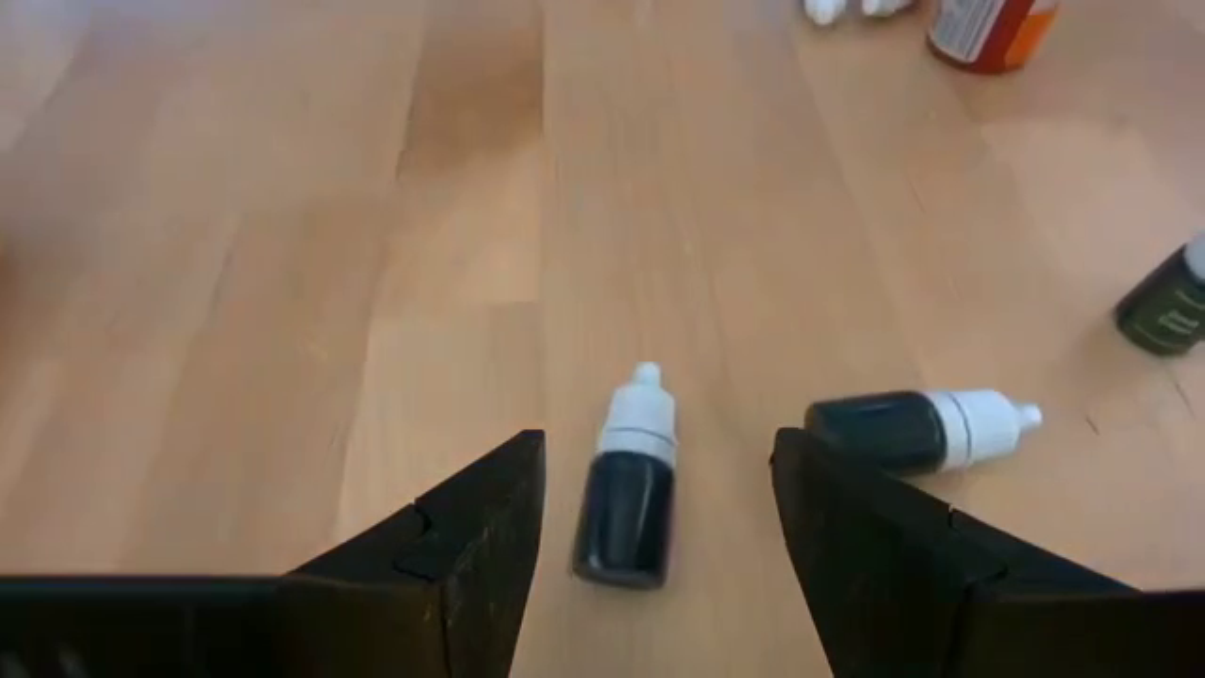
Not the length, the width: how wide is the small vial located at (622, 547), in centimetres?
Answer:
1.7 cm
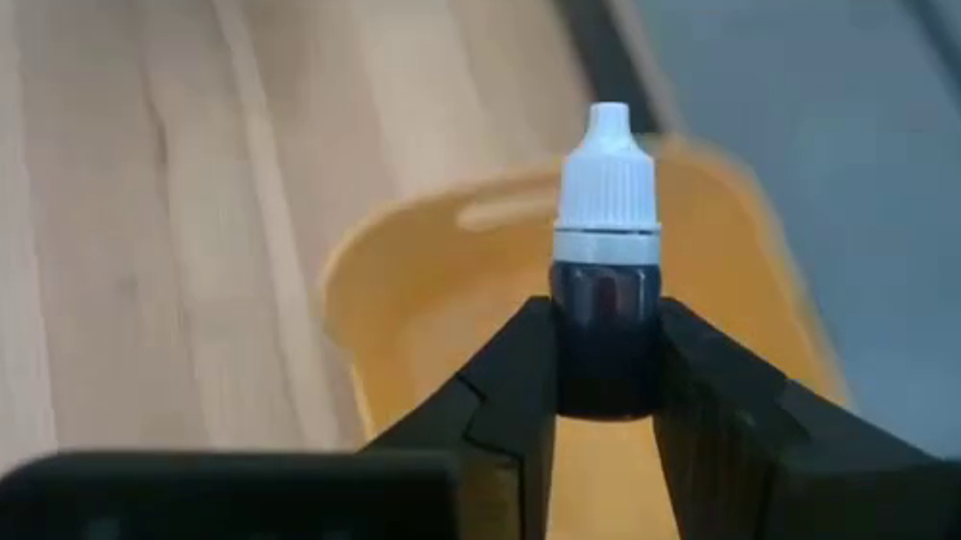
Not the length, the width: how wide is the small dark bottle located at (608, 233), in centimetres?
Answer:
1.6 cm
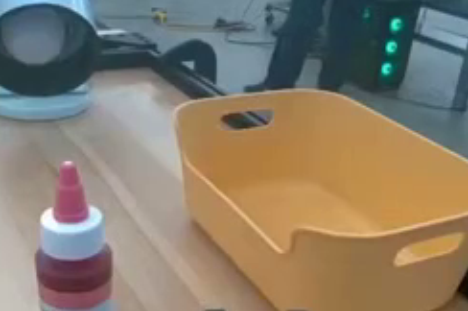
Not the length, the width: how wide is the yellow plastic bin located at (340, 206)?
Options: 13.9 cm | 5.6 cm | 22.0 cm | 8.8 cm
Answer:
22.0 cm
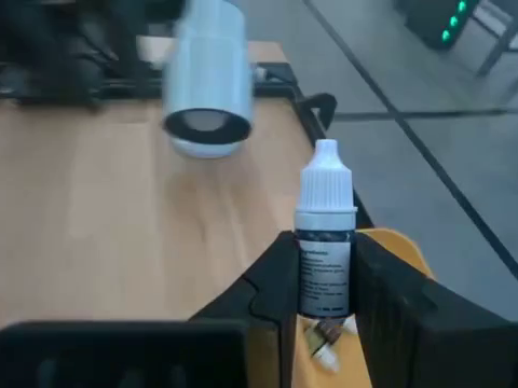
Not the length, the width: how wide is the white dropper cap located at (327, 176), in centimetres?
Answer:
1.4 cm
